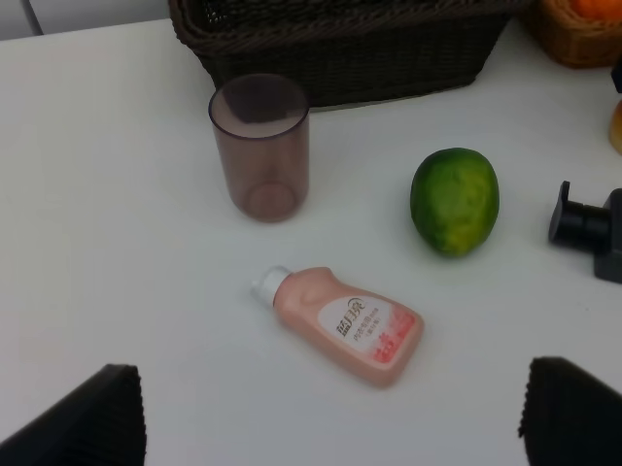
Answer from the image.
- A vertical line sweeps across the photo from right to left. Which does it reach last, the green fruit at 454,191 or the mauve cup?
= the mauve cup
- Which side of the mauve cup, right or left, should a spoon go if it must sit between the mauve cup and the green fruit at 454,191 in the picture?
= right
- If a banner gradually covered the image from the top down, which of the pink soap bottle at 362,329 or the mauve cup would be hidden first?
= the mauve cup
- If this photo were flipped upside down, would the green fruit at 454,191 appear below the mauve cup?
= no
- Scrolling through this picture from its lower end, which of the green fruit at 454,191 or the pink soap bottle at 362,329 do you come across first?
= the pink soap bottle
